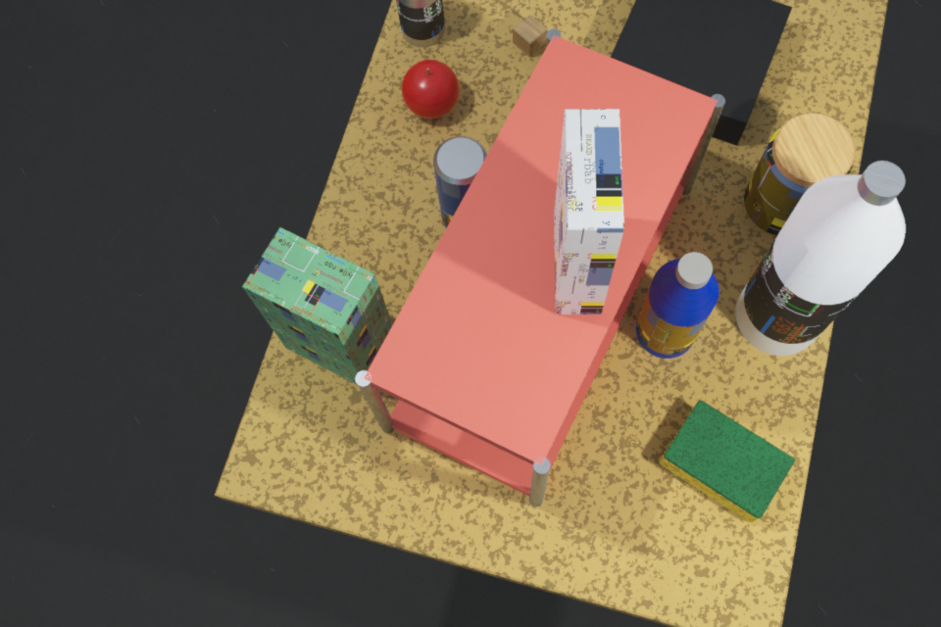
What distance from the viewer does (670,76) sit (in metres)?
1.078

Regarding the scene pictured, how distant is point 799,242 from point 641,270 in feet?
0.786

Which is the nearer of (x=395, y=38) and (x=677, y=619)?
(x=677, y=619)

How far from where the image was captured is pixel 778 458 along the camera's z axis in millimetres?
950

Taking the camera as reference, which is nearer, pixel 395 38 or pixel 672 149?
pixel 672 149

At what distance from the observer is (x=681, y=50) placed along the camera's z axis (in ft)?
3.570

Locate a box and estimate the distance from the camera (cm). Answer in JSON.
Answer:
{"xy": [707, 49], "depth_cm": 108.7}

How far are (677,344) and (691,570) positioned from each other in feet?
0.716

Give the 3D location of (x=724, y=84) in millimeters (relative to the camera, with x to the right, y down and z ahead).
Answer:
(274, -247, 1072)

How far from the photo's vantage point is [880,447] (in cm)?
166.6

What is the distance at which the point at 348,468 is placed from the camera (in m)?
0.999

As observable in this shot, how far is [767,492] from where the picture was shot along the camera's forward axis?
3.084 ft

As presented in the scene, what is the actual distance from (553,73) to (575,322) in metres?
0.247

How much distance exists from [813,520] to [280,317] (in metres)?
1.083

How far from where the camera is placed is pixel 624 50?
109.1 cm

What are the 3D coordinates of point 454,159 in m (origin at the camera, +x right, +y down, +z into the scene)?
(-0.016, -0.149, 0.960)

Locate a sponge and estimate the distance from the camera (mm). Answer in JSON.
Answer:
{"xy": [727, 461], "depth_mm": 951}

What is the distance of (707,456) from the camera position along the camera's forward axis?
0.953m
